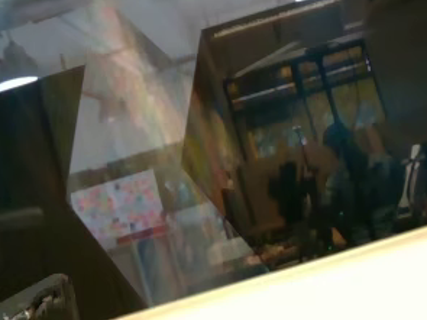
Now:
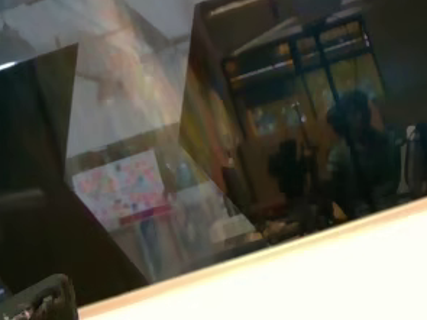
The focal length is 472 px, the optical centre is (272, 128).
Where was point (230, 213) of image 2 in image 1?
[229, 235]
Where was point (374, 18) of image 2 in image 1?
[376, 43]
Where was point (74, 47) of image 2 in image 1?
[81, 68]
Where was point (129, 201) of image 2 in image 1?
[127, 221]
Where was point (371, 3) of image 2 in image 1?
[373, 29]
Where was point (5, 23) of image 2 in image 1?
[11, 41]
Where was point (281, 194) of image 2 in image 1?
[280, 217]
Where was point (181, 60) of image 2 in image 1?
[184, 81]
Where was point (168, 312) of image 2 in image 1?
out of view
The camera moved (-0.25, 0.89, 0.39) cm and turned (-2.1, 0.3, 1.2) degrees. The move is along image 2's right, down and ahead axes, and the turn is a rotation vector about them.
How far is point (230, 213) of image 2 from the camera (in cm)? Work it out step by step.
Same point in image 1: (229, 235)
Lens distortion: small
Without the rotation = (229, 235) rotated by (2.1, -0.3, -1.2) degrees = (229, 218)
Shift in y = 218 - 213 = 5 px, too small to triangulate
Estimated depth ≈ 75.0 cm
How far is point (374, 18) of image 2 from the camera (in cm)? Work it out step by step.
Same point in image 1: (376, 43)
Lens distortion: small
Without the rotation = (376, 43) rotated by (2.1, -0.3, -1.2) degrees = (372, 23)
Shift in y = 23 - 18 = 5 px, too small to triangulate
Estimated depth ≈ 73.8 cm
